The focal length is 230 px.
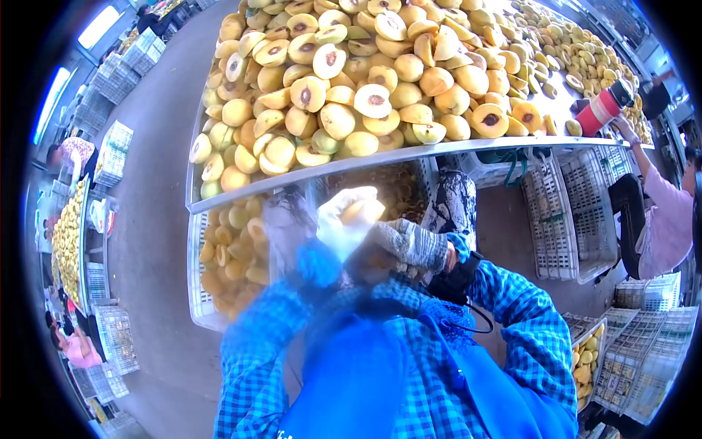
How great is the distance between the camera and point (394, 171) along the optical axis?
0.792 m

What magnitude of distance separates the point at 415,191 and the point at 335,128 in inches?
17.69

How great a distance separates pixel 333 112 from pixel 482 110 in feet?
1.008

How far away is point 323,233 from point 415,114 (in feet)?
0.922

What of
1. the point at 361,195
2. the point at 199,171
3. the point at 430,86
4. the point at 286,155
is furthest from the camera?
the point at 199,171

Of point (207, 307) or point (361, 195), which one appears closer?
point (361, 195)

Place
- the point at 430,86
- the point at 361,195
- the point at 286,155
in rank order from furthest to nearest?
the point at 286,155 > the point at 430,86 > the point at 361,195

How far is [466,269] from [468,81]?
365mm

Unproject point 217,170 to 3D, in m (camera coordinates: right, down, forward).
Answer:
(-0.347, -0.120, 0.413)

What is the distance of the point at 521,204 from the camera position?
0.860m

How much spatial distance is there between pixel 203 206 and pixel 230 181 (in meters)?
0.092

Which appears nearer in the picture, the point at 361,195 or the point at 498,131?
the point at 361,195

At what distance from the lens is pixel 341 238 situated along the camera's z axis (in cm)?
30.7

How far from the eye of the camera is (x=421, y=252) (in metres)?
0.322

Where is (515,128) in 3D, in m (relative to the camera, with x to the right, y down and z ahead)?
(0.340, -0.225, 0.412)

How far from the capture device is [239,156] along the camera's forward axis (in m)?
0.405

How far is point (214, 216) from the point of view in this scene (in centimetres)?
73.9

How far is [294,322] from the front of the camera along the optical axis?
0.958ft

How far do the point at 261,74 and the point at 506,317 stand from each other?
66.1 centimetres

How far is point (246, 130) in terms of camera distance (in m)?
0.420

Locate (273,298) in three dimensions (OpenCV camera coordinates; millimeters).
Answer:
(-144, 109, 298)

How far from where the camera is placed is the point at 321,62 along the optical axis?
33.7 cm
